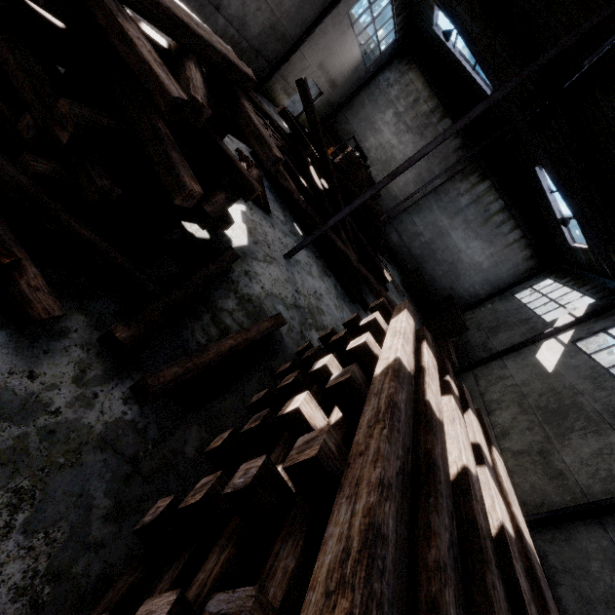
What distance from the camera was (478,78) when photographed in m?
15.4

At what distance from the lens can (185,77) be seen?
3217mm

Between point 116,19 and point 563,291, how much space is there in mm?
42864

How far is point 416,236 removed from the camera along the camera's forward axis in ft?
69.0

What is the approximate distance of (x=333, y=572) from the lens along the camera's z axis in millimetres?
1052

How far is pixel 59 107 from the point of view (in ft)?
8.71

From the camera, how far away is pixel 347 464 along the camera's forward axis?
1.60 metres

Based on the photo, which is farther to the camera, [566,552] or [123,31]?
[566,552]

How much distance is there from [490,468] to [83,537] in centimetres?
352

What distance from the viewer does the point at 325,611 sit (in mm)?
945

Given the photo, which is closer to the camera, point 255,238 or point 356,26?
point 255,238

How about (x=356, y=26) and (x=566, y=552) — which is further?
(x=356, y=26)

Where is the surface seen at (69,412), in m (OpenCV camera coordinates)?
(-1.79, 0.79, 2.34)

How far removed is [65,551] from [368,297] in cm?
1010

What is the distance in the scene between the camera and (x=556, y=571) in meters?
5.96

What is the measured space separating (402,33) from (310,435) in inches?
899

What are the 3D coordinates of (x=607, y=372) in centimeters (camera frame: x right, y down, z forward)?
(906, 197, 943)

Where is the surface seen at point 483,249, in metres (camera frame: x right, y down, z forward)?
(11.26, -3.73, 19.95)

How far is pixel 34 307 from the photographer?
229 centimetres

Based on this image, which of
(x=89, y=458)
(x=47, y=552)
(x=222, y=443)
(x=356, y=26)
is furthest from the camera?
(x=356, y=26)

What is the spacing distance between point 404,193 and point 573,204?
34.0 ft

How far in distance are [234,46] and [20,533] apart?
571 inches

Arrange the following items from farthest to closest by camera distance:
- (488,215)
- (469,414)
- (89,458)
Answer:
(488,215)
(469,414)
(89,458)
